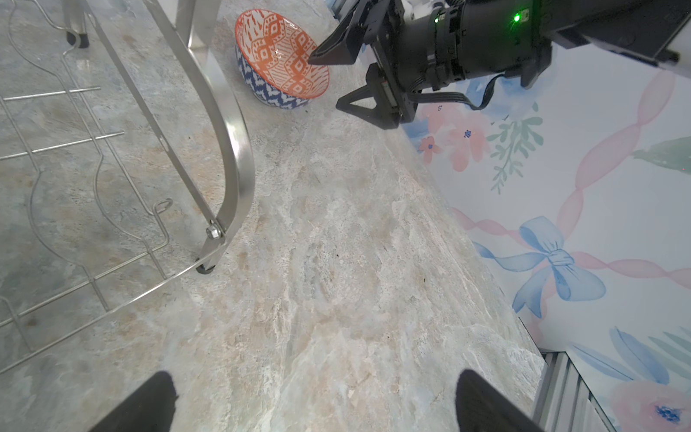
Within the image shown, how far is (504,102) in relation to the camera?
0.492m

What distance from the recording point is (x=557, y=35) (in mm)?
205

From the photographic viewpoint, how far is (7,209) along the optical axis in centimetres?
17.7

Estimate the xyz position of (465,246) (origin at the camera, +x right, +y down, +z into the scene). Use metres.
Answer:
(0.192, 0.046, 0.496)

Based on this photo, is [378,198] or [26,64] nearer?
[26,64]

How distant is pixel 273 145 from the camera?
338 millimetres

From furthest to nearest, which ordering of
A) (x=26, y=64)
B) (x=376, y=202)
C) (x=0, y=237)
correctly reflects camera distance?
(x=376, y=202) > (x=26, y=64) > (x=0, y=237)

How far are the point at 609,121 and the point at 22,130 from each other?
63.8 cm

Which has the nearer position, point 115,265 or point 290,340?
point 115,265

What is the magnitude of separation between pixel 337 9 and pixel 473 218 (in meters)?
0.466

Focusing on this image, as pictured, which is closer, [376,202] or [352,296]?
[352,296]

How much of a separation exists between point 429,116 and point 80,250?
0.552 meters

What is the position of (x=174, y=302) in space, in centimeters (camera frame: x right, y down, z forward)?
(-13.6, 6.4, 21.7)

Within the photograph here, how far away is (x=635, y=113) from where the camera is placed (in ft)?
1.340

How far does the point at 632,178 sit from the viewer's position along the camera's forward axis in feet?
1.406

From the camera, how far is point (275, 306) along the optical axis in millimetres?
266

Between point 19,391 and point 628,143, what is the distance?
647 mm

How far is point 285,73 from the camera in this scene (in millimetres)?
379

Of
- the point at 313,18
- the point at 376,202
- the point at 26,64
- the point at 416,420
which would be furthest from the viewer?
the point at 313,18

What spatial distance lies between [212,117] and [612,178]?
0.525m

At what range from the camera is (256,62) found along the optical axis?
1.171 feet

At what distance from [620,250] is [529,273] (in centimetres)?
12.2

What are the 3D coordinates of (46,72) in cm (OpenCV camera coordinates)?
(-25.4, -11.4, 22.2)
